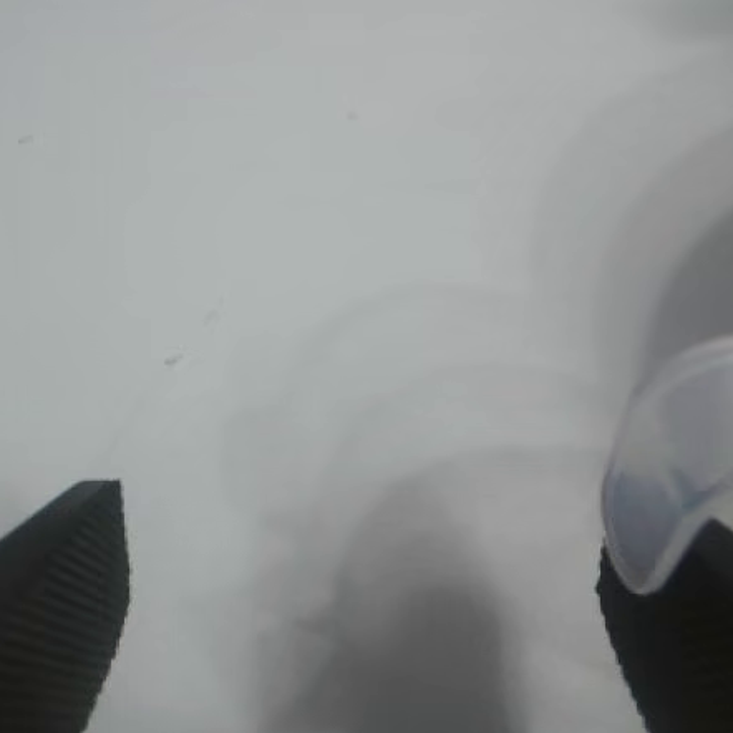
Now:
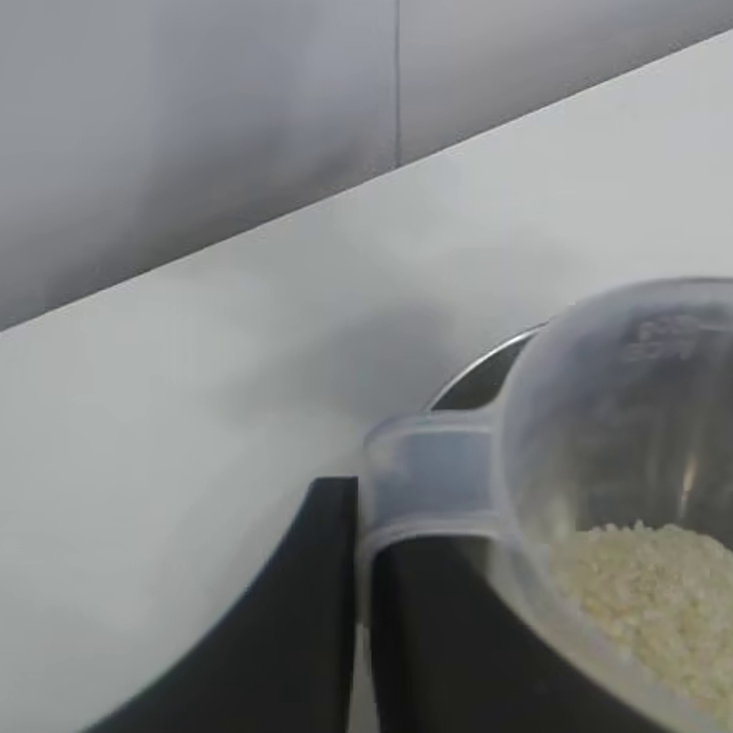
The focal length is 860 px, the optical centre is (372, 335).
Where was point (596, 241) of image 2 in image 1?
out of view
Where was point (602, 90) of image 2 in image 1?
out of view
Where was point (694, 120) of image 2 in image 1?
out of view
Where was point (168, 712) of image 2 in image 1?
on the gripper
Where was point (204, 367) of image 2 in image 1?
out of view
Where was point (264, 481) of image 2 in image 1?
[719, 55]
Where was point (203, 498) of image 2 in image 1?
[623, 60]
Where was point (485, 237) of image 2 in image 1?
out of view
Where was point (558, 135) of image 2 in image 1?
out of view
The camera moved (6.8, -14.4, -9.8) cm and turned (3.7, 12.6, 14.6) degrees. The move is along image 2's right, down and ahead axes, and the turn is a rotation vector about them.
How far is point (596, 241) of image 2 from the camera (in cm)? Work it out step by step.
In image 1: out of view, so can't triangulate
Depth by eye ~ 44.8 cm
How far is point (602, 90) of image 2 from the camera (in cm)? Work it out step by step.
In image 1: out of view, so can't triangulate
Depth by eye ~ 52.9 cm
